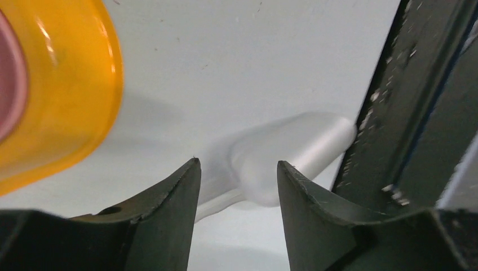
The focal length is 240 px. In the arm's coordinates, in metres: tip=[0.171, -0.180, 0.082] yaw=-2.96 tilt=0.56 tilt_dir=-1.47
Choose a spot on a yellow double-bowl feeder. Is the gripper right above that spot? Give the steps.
Yellow double-bowl feeder: at (62, 65)
Where the gripper would land: (233, 129)
Error right in the picture ~ -0.117 m
Error up in the picture ~ 0.059 m
Picture right, in the arm's axes = (cos(yaw), sin(yaw)) = (cos(-2.96), sin(-2.96)) = (-0.984, -0.181)
Picture up, in the arm's axes = (-sin(yaw), cos(yaw)) = (0.181, -0.984)
Move = error right * picture right + error up * picture up = -0.117 * (-0.984, -0.181) + 0.059 * (0.181, -0.984) = (0.126, -0.037) m
Target = tip + move = (0.171, -0.180) + (0.126, -0.037) = (0.297, -0.217) m
Length of the move = sqrt(0.126**2 + (-0.037)**2) = 0.131 m
Lined up (within 0.02 m)? 0.131 >= 0.02, so no
